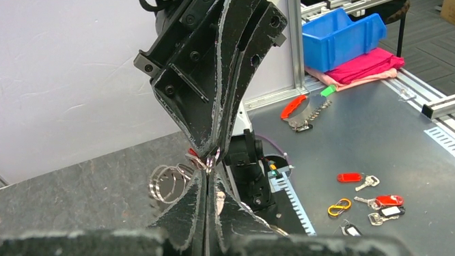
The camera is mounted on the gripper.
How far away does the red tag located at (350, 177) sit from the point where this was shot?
63.2 cm
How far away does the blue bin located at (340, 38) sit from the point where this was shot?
84.0 cm
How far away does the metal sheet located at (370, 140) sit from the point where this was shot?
70.1 cm
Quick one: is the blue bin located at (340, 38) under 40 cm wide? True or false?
True
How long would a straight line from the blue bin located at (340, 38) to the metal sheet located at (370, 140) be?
32.2 cm
